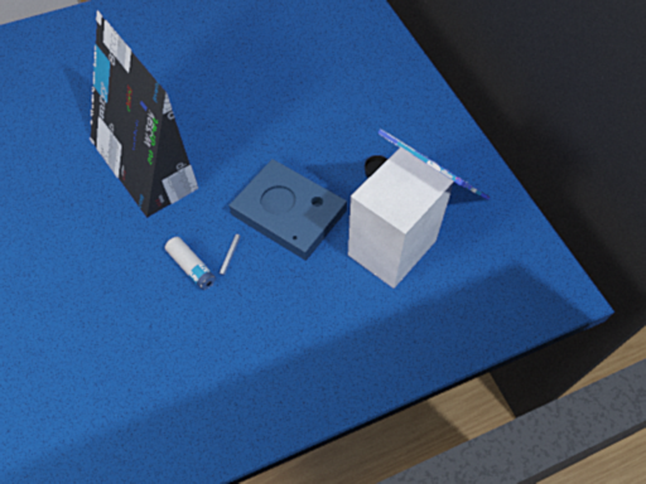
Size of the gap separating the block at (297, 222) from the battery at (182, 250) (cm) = 6.8
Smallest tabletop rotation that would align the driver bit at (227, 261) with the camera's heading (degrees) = 17
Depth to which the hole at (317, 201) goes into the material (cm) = 1.5
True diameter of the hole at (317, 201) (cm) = 1.5
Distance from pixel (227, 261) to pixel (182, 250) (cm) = 5.3
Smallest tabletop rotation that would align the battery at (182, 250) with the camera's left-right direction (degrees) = 48
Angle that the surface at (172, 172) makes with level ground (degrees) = 90
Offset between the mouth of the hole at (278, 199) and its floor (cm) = 0.6
